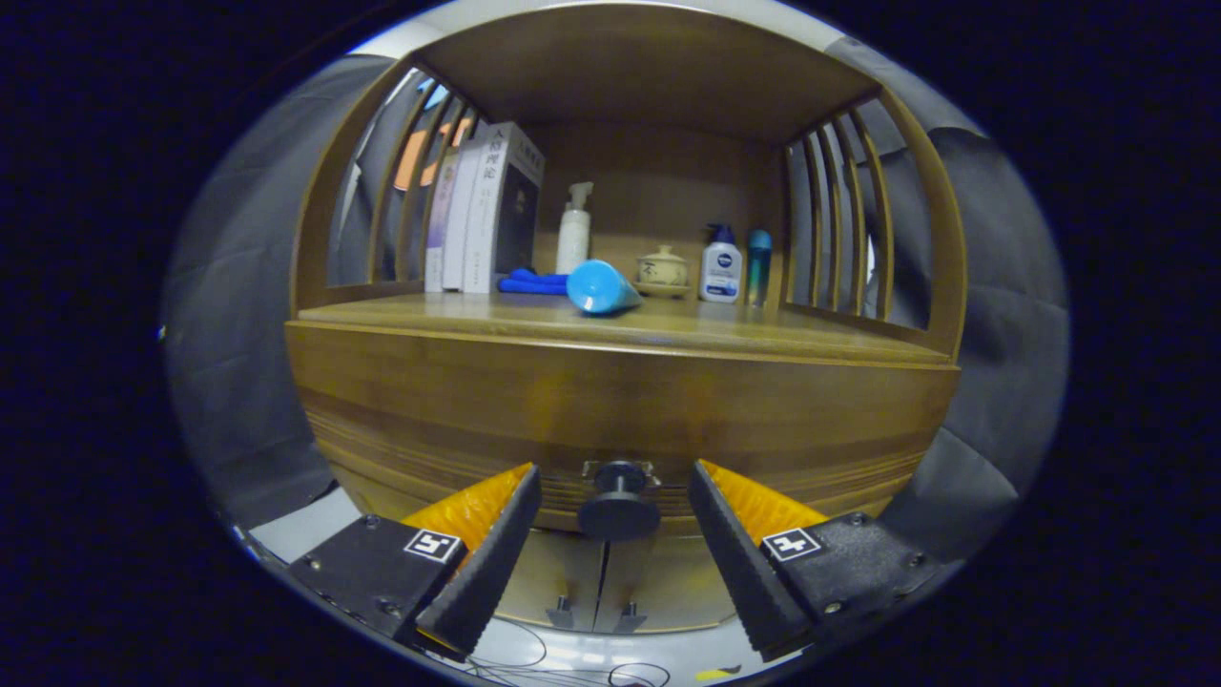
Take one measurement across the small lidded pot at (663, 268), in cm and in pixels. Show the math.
Actual size ≈ 6.9 cm
Opposite edges: (637, 268), (687, 274)
Apparent size = √((687 − 637)² + (274 − 268)²) = 50 px
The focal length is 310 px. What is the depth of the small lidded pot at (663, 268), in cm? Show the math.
Distance = focal length × actual size / apparent size = 310 × 6.9 / 50 = 42.8 cm
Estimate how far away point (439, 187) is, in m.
0.292
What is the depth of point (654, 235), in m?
0.447
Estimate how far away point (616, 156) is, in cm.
41.2
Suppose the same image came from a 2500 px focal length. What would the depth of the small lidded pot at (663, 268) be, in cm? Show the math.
Distance = focal length × actual size / apparent size = 2500 × 6.9 / 50 = 345.0 cm
